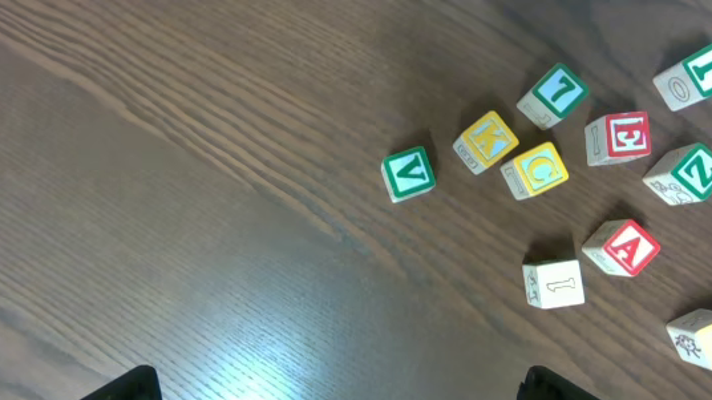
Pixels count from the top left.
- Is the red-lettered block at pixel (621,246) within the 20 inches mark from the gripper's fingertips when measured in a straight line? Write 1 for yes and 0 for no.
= 1
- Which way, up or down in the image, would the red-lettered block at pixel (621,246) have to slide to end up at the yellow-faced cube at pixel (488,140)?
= up
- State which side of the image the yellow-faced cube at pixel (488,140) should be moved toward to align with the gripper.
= left
